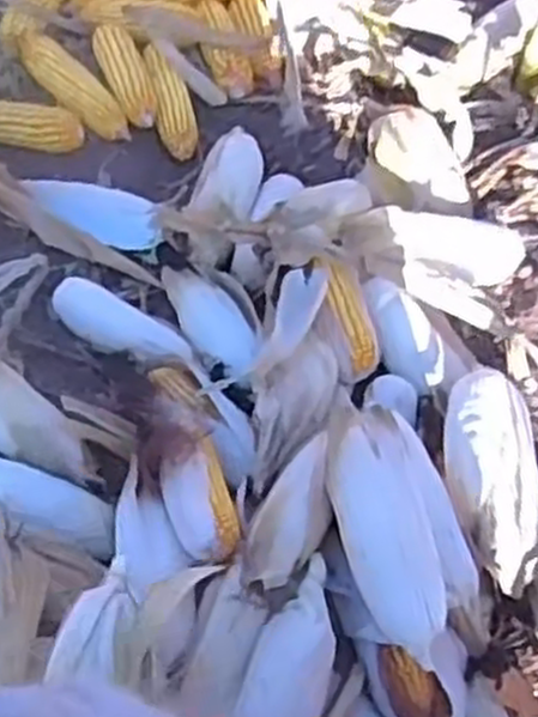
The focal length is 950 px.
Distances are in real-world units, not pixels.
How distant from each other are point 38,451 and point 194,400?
6.31 inches

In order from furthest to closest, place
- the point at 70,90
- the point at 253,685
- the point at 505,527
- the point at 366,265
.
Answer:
the point at 70,90 > the point at 366,265 > the point at 505,527 > the point at 253,685

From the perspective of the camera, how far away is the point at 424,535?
2.583ft

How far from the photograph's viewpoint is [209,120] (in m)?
1.284

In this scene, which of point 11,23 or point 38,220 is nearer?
point 38,220

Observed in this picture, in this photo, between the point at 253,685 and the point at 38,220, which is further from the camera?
the point at 38,220

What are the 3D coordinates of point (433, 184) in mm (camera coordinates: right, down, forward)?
(185, -195, 1146)

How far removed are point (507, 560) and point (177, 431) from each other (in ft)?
1.011

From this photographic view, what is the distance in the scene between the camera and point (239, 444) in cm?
89.7

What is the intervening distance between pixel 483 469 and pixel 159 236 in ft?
1.467

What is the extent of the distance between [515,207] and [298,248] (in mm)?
329

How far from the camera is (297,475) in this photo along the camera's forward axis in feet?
2.737

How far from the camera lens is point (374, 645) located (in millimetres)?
785

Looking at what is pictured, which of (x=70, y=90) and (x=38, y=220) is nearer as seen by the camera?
(x=38, y=220)

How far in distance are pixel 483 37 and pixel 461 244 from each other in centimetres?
35.7

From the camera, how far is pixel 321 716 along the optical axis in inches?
28.92

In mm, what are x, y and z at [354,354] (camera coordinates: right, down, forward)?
(86, -2, 988)

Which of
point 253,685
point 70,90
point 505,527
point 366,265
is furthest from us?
point 70,90

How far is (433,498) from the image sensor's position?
842 mm

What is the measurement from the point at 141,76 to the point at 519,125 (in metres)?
0.478

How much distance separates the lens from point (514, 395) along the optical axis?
93.1 centimetres

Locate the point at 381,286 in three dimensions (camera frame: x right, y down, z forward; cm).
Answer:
(11.8, -7.4, 103.9)

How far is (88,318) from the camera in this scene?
999mm
